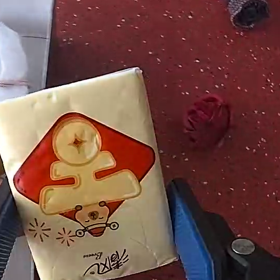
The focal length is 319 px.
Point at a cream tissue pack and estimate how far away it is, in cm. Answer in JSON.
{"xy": [84, 172], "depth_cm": 9.7}
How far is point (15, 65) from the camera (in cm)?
24.3
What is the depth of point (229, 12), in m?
0.357
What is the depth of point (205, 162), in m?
0.294
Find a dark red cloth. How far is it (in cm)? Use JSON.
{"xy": [205, 121], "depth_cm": 27.2}
